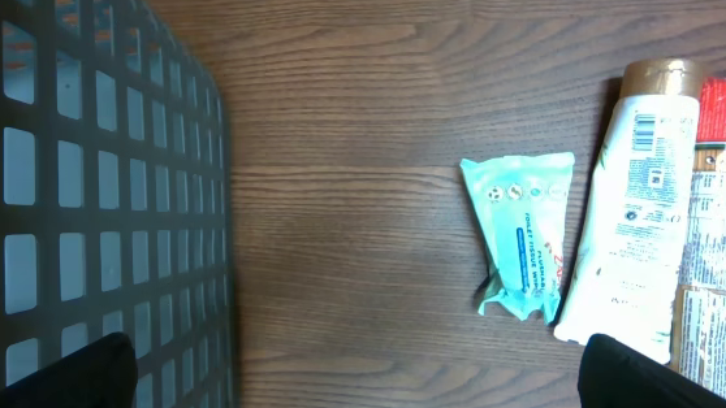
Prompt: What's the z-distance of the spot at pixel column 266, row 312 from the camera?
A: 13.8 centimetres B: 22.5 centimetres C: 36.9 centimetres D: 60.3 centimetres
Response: C: 36.9 centimetres

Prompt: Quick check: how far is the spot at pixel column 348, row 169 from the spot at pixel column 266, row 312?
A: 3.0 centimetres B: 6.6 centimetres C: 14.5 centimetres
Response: C: 14.5 centimetres

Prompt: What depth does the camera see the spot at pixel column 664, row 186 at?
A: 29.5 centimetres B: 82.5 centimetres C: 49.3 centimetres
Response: A: 29.5 centimetres

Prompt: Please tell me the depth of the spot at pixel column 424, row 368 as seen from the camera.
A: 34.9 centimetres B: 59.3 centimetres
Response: A: 34.9 centimetres

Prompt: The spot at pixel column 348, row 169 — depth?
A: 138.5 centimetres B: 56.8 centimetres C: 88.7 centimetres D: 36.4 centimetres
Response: D: 36.4 centimetres

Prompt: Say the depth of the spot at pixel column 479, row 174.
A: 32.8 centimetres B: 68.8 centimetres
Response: A: 32.8 centimetres

